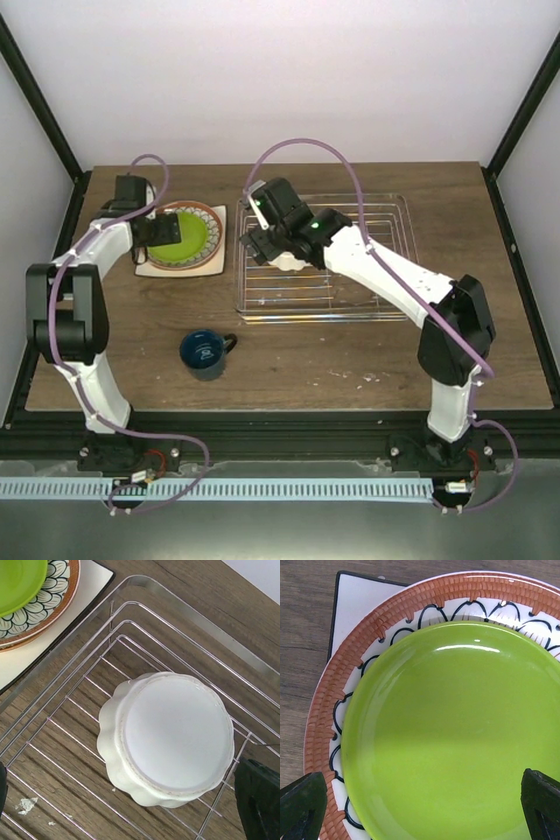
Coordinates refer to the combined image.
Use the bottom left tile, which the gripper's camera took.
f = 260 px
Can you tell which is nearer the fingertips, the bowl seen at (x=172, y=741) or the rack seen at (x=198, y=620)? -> the bowl
